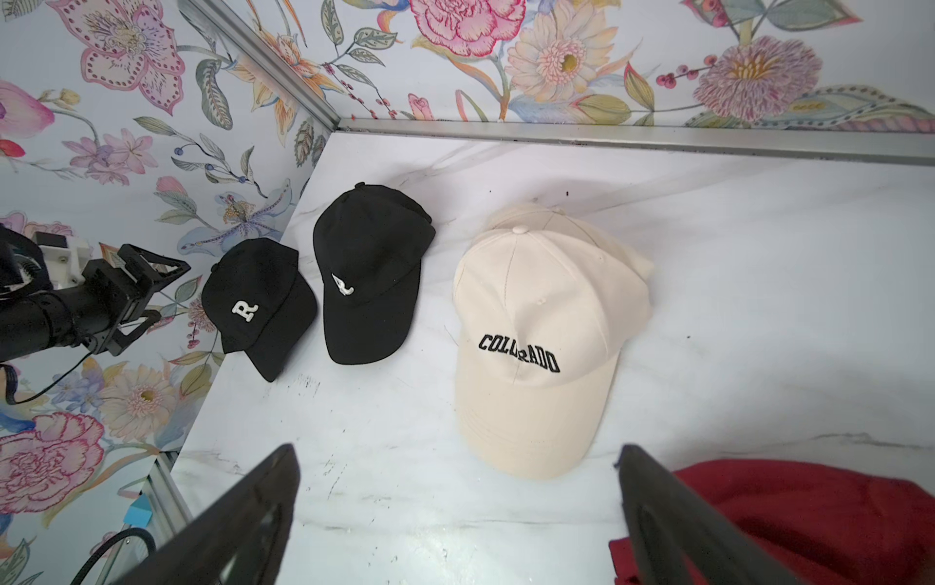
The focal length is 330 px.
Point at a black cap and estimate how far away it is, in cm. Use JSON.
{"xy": [375, 232], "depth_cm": 41.5}
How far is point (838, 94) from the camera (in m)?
0.300
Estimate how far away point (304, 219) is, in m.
0.654
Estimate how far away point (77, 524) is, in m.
0.584
